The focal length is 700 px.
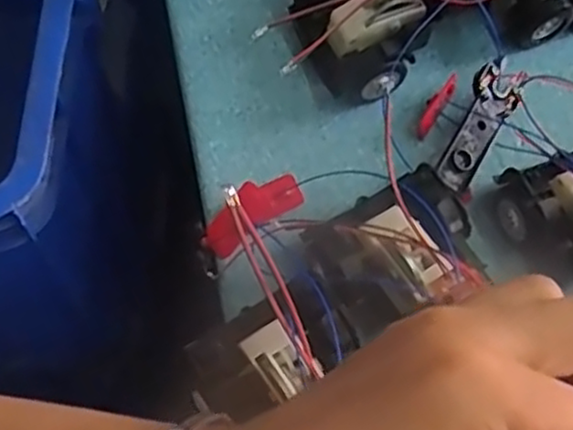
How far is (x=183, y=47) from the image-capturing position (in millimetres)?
407

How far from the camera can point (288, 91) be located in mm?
400

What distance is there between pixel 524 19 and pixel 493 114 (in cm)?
7.1

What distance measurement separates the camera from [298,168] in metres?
0.379

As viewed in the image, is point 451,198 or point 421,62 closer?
point 451,198

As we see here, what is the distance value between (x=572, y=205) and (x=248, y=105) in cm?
17.5

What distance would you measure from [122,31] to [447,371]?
20.37 inches

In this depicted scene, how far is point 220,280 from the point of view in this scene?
1.138ft

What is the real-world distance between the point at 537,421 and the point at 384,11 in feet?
0.867

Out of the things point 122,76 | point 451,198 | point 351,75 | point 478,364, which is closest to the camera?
point 478,364

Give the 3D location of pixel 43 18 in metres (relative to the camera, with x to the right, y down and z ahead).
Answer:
(-0.149, -0.121, 0.423)

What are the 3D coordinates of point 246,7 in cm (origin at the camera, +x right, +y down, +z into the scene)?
(-2.4, -12.5, 42.2)

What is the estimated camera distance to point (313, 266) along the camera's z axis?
334mm

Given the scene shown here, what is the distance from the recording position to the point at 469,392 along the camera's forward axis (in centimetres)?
15.8

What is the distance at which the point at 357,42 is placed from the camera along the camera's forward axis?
37.9cm

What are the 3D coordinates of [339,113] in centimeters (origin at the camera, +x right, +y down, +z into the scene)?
(2.9, -5.6, 39.2)

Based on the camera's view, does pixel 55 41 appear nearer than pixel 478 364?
No

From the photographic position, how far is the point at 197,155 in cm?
37.7

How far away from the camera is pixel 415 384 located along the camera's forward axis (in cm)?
16.3

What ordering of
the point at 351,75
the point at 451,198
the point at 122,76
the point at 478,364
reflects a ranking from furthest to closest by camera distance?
the point at 122,76
the point at 351,75
the point at 451,198
the point at 478,364

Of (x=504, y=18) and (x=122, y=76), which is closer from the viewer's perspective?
(x=504, y=18)

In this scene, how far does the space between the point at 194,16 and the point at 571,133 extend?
0.747 feet

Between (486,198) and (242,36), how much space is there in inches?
6.66
